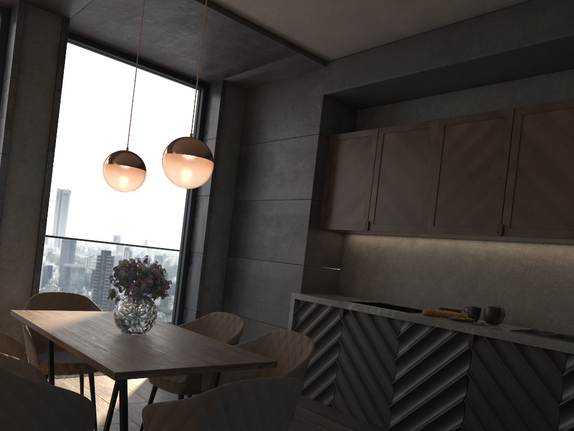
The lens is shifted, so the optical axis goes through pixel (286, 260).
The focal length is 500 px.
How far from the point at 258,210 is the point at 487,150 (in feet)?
7.65

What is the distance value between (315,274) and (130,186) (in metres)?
2.20

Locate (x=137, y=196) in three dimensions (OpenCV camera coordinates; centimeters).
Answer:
(-148, -64, 491)

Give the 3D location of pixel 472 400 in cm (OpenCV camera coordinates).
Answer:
(117, 88, 313)

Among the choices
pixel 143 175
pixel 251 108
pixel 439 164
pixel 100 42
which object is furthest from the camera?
pixel 251 108

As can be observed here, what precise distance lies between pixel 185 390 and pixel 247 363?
0.89m

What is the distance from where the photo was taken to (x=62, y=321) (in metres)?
2.65

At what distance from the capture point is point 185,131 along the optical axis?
17.1ft

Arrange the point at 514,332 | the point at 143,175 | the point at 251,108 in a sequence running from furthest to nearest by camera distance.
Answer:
the point at 251,108 > the point at 514,332 > the point at 143,175

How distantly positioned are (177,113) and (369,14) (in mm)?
2340

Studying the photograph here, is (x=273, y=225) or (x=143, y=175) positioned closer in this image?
(x=143, y=175)

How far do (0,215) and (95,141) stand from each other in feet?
3.77

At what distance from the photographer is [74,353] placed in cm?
206

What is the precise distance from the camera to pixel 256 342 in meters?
2.89

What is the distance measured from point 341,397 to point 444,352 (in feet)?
3.17

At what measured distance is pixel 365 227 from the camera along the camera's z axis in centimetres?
414

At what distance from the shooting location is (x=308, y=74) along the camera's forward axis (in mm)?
4643

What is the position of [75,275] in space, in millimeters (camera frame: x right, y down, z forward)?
(-1948, 132, 4569)

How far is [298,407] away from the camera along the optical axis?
13.8 feet

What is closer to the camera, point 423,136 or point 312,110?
point 423,136

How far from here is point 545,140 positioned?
315 cm

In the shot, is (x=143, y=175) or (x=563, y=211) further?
(x=563, y=211)

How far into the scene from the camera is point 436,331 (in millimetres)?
3348
